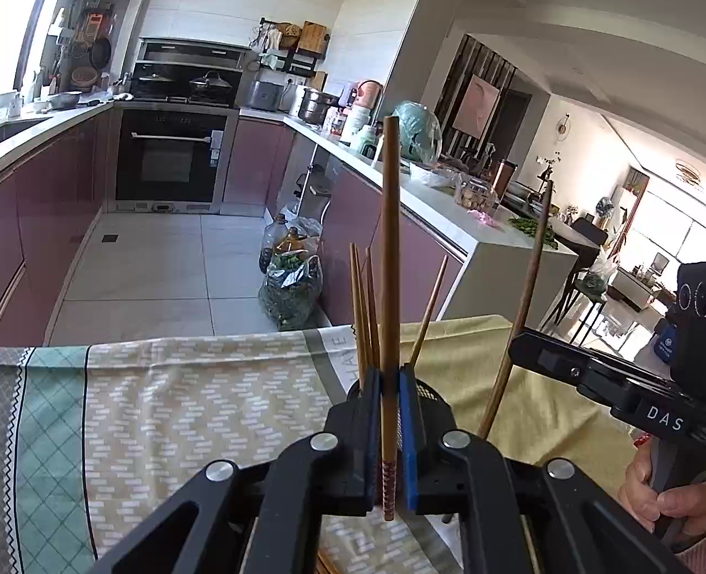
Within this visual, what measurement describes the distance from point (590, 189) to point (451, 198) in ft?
18.622

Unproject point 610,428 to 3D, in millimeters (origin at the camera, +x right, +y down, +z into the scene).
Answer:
(423, 239, 408)

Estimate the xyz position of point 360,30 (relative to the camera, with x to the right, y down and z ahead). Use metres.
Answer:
(0.002, -1.811, 1.905)

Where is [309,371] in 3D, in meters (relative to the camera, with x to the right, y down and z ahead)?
(-0.052, 0.099, 0.393)

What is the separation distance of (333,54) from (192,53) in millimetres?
1123

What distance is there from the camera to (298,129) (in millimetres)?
1864

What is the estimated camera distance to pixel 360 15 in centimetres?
189.7

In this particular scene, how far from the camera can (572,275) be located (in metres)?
2.196

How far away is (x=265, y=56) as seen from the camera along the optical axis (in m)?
2.189

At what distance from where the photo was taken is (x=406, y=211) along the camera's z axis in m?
1.021

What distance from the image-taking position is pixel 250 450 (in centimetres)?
28.4

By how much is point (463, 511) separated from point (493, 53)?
14.150ft

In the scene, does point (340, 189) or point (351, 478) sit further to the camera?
point (340, 189)

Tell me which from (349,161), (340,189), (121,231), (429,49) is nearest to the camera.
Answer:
(349,161)

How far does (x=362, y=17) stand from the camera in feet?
6.143

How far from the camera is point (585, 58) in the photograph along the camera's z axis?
216.1 cm

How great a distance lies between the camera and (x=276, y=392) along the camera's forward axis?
35.1cm

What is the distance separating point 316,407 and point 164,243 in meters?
1.909

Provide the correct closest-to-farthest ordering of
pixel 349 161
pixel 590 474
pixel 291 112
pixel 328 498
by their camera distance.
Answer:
pixel 328 498, pixel 590 474, pixel 349 161, pixel 291 112

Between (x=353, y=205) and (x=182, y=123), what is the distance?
1477 millimetres

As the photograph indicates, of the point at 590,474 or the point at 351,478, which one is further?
the point at 590,474

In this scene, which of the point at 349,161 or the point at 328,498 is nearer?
the point at 328,498

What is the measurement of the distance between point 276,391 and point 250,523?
299mm
